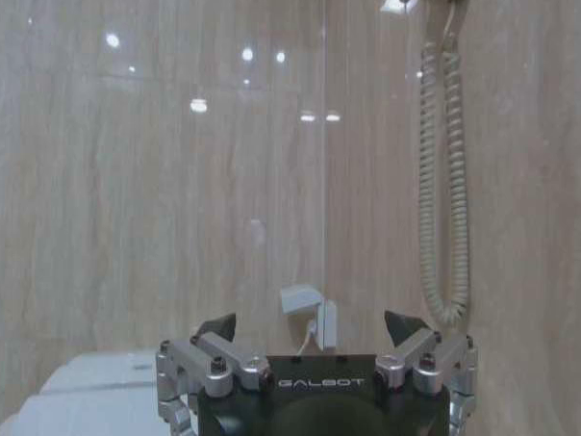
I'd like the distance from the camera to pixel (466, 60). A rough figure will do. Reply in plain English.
Roughly 362 mm.
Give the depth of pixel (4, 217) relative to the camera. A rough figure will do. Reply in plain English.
947 mm or so.
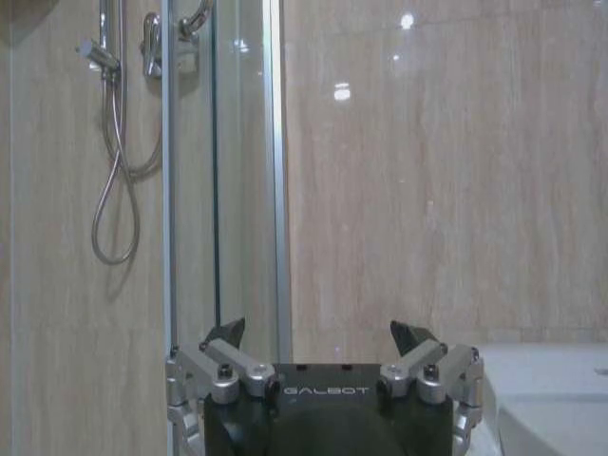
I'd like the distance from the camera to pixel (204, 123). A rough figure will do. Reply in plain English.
Roughly 447 mm.
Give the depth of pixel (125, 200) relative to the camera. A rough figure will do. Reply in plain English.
889 mm or so.
